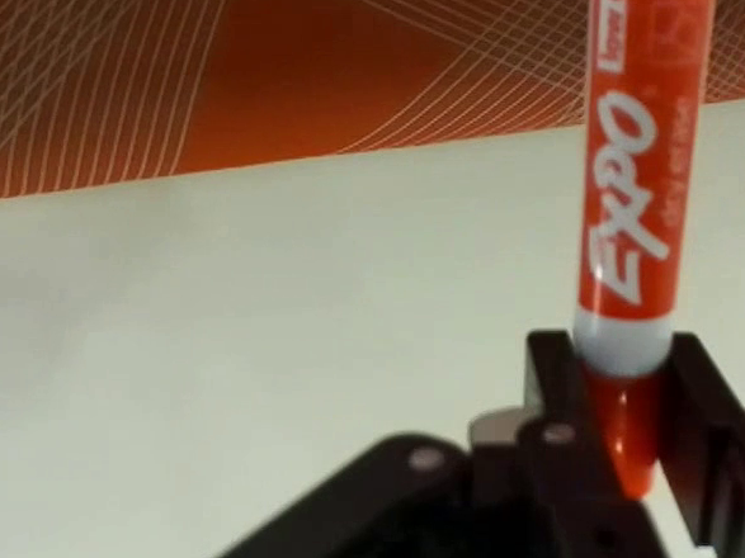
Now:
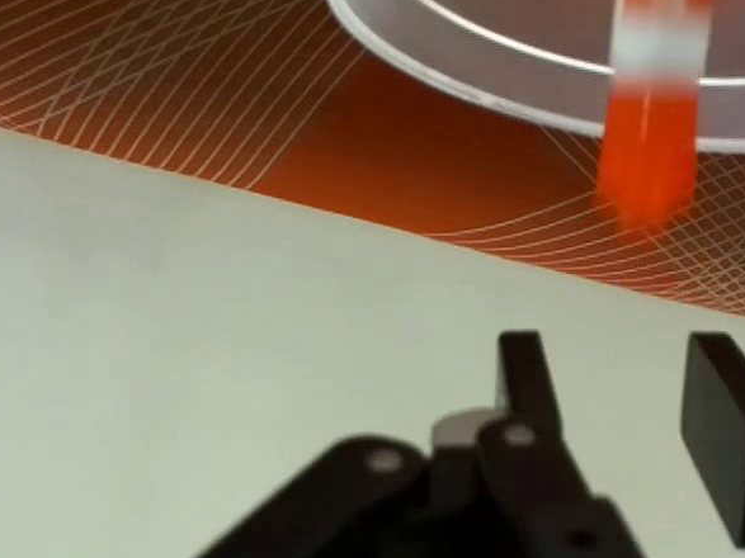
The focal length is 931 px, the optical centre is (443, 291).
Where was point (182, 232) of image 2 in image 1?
[132, 238]
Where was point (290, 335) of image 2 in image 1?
[262, 289]
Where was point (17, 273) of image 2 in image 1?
[4, 330]
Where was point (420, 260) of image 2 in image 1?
[347, 180]
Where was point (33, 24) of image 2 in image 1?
out of view
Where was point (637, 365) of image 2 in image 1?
[568, 197]
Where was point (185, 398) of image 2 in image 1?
[196, 379]
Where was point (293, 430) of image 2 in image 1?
[300, 369]
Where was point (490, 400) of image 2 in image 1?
[456, 276]
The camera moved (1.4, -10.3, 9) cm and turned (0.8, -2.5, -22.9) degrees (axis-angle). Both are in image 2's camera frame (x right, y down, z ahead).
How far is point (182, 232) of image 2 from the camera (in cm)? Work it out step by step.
Same point in image 1: (132, 238)
Lens distortion: small
Without the rotation = (132, 238) rotated by (-0.8, 2.5, 22.9) degrees = (218, 144)
Parallax in y = 144 - 232 = -88 px
Pixels from centre = 144 - 291 = -147 px
Depth = (focal length · move down - pixels from centre · move ahead) / parallax = (931 · (-10.3) - (-147) · 9) / (-88) = (-9589.3 - (-1323)) / (-88) = -8266.3 / (-88) = 93.9 cm
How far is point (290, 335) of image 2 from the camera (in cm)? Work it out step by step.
Same point in image 1: (262, 289)
Lens distortion: small
Without the rotation = (262, 289) rotated by (-0.8, 2.5, 22.9) degrees = (315, 240)
Parallax in y = 240 - 335 = -95 px
Pixels from centre = 240 - 291 = -51 px
Depth = (focal length · move down - pixels from centre · move ahead) / parallax = (931 · (-10.3) - (-51) · 9) / (-95) = (-9589.3 - (-459)) / (-95) = -9130.3 / (-95) = 96.1 cm
